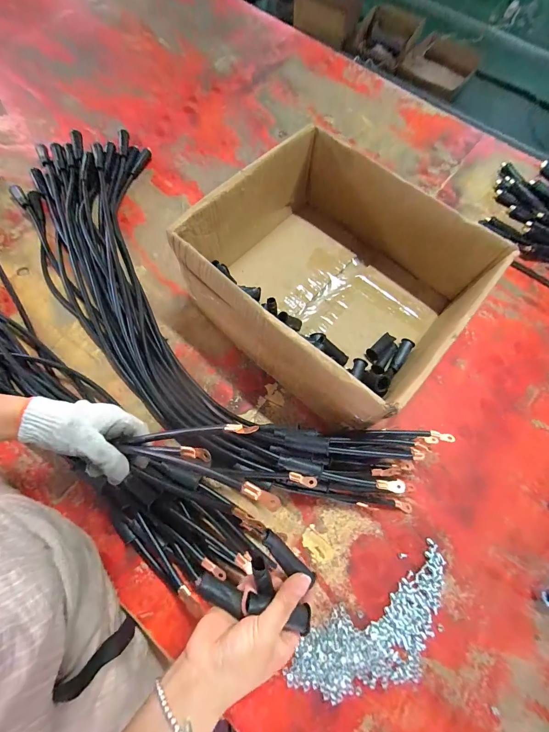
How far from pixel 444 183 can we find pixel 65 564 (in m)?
0.974

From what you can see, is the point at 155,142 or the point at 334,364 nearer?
the point at 334,364

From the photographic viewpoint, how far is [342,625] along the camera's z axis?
0.430 metres

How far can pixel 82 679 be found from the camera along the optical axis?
303 millimetres

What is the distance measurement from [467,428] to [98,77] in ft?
4.166

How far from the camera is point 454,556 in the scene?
1.534ft

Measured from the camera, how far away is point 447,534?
0.479 metres

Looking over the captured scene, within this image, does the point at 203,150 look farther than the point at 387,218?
Yes

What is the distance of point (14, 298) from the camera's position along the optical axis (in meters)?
0.584

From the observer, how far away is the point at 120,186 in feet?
2.263

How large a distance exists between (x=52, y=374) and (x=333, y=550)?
20.74 inches

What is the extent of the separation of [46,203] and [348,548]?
869 mm

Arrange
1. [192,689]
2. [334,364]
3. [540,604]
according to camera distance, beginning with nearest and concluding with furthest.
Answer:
1. [192,689]
2. [334,364]
3. [540,604]

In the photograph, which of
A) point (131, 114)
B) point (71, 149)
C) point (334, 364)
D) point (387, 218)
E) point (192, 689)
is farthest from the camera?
point (131, 114)

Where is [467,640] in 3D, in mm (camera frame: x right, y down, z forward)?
(267, 381, 434)

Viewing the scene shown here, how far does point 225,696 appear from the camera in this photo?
251 mm

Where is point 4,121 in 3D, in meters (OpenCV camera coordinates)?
(-0.642, -0.580, 0.744)

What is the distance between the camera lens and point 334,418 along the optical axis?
0.495 meters

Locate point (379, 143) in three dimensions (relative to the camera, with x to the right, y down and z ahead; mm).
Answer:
(260, -550, 775)

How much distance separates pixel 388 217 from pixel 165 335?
19.10 inches

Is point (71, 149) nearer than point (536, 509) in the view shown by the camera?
No

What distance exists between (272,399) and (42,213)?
2.010 feet

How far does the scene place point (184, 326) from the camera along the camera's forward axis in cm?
57.5
